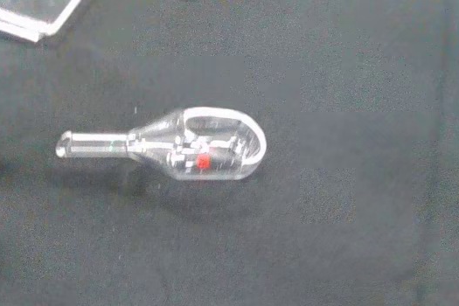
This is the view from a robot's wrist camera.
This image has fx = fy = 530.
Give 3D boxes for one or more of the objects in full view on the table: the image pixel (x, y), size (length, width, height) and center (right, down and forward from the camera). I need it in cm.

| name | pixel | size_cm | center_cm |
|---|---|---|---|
| clear glass flask | [191, 143] | [10.8, 3.6, 2.9] | [-3.4, -0.7, 29.1] |

